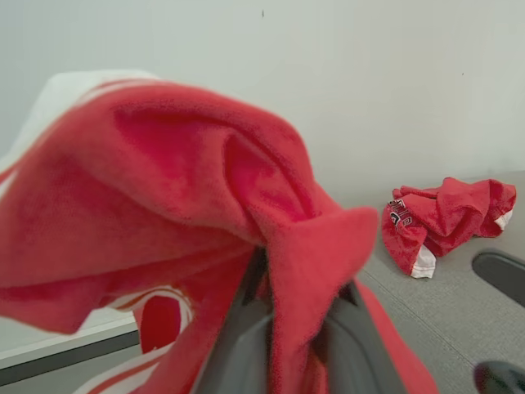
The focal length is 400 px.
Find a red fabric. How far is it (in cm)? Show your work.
Location: (433, 218)
Edges: (384, 240), (508, 184)
Size in the image = √((508 - 384)² + (240 - 184)²) = 136 px
True size ≈ 18.5 cm
Depth = focal length × true size / size in the image = 400 × 18.5 / 136 = 54.4 cm
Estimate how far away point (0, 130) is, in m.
0.471
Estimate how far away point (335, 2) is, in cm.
64.9
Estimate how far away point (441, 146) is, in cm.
102.6
